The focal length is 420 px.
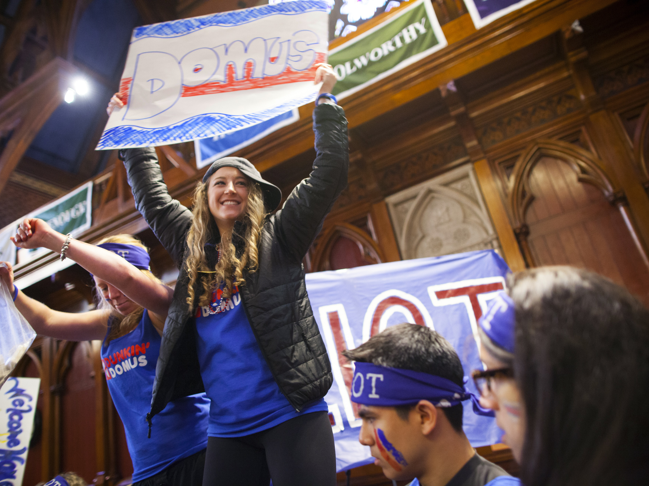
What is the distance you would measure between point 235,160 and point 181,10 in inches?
258

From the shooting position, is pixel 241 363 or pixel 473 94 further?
pixel 473 94

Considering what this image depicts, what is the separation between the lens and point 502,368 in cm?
63

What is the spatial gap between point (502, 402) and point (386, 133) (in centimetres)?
394

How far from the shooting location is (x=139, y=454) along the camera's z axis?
1496mm

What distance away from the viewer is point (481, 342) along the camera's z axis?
0.67 metres

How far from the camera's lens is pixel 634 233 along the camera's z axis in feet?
10.4

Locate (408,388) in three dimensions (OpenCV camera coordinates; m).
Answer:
(0.22, 0.38, 1.08)

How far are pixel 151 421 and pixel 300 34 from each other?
1566 millimetres

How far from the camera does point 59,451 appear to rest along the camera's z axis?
5.28 metres

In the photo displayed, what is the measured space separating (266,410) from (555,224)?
3243 mm

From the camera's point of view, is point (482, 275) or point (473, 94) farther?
point (473, 94)

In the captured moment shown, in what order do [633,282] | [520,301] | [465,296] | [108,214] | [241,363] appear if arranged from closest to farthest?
[520,301] < [241,363] < [465,296] < [633,282] < [108,214]

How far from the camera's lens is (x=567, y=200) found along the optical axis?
3.54 meters

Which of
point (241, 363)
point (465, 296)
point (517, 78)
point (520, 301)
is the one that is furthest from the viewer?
point (517, 78)

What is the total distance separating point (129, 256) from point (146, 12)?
22.7 feet

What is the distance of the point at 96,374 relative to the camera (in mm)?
5222

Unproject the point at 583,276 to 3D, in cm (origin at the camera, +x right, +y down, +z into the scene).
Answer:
(34, 4, 56)

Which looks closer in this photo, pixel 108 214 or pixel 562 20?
pixel 562 20

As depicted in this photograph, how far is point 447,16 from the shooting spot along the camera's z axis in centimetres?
386

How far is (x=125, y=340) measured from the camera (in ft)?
5.28

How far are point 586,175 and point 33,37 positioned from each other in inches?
357

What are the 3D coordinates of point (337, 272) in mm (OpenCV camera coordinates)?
(90, 194, 2782)
